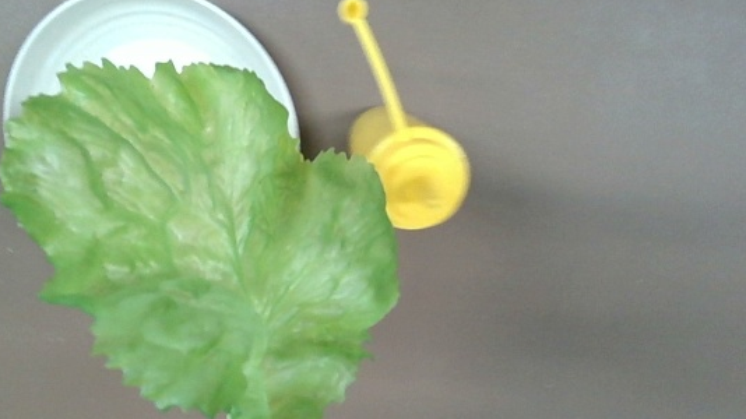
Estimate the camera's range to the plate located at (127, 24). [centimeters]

34.5 cm or so.

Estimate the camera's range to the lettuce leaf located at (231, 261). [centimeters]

13.3 cm or so.

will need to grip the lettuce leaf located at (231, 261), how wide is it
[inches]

My estimate is 2.9 in.

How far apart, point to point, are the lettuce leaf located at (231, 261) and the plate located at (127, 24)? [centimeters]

About 28.0 cm, straight-line.

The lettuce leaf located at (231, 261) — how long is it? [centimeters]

That's around 10.4 cm.

